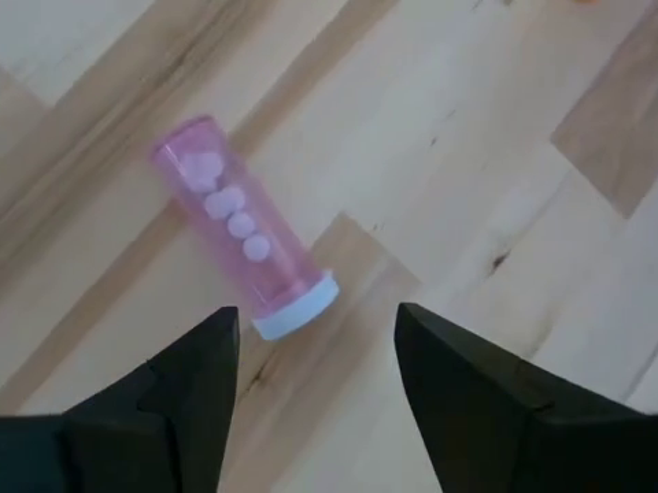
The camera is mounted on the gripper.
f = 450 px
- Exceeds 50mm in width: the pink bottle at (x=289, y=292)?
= no
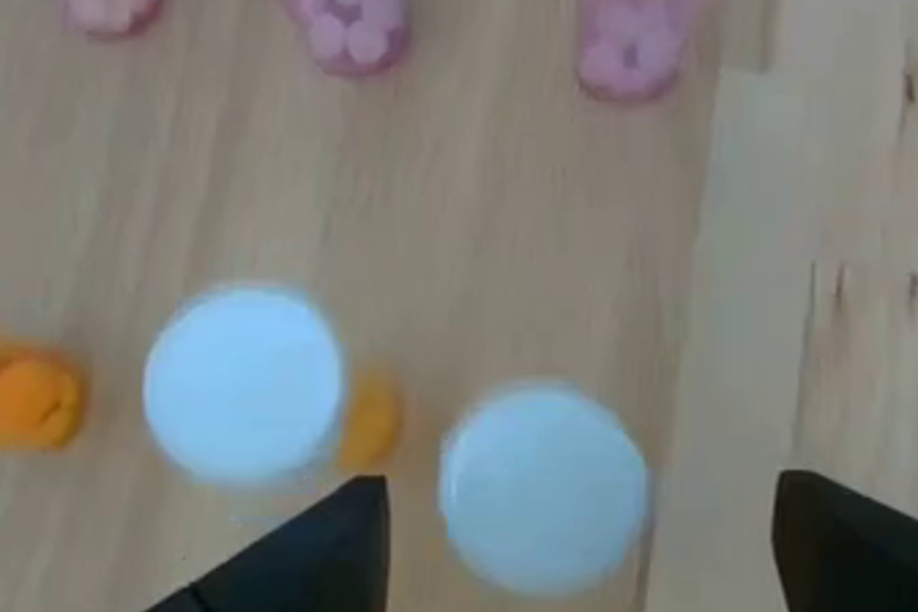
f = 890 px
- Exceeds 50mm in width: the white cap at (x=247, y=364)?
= no
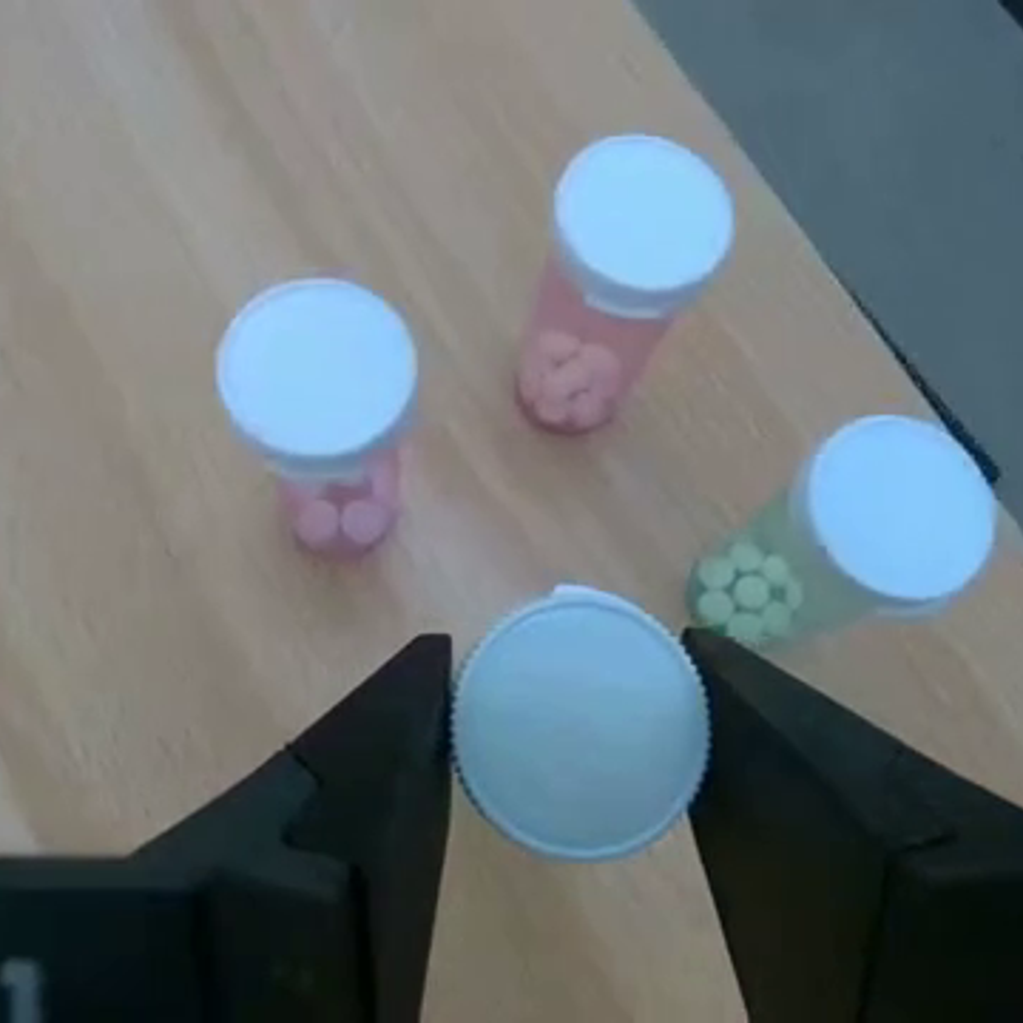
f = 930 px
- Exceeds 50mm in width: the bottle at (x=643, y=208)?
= no
